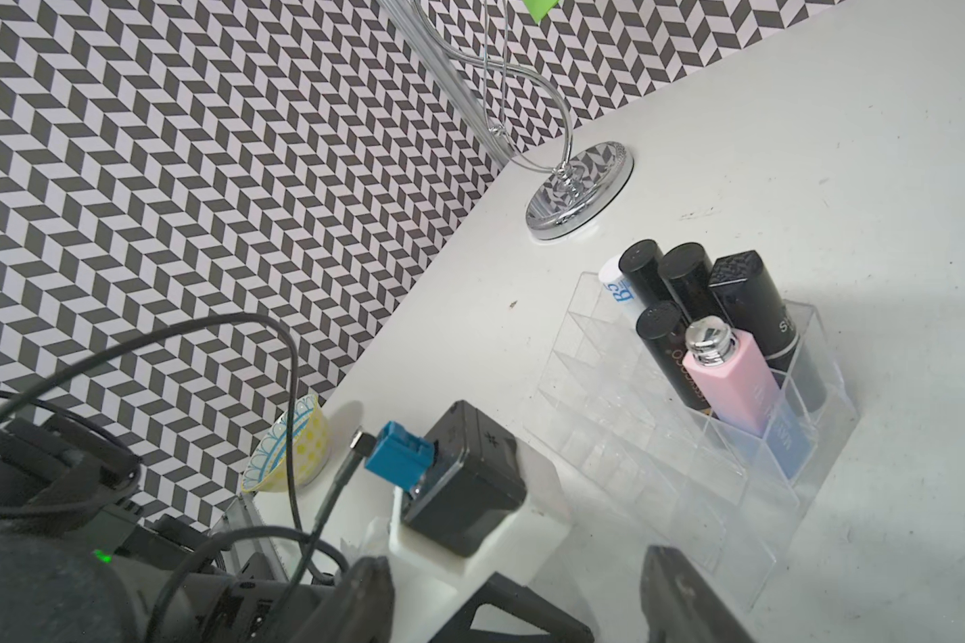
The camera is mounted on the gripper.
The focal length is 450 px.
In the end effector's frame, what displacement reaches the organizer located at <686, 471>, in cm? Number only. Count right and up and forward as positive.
[10.1, -9.0, 11.7]

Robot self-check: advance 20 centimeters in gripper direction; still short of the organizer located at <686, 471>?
no

